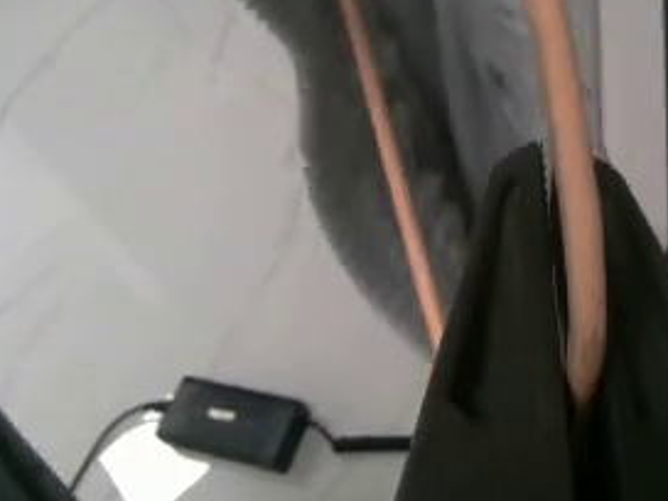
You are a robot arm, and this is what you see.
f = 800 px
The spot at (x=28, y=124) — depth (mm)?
around 1839 mm
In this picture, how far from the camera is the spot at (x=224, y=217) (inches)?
around 58.4 in
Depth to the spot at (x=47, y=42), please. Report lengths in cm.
around 199.7 cm
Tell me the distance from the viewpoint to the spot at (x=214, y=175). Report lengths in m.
around 1.553 m
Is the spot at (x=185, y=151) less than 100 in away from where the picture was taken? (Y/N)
Y
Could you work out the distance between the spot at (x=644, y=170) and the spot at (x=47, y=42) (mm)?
around 1448 mm
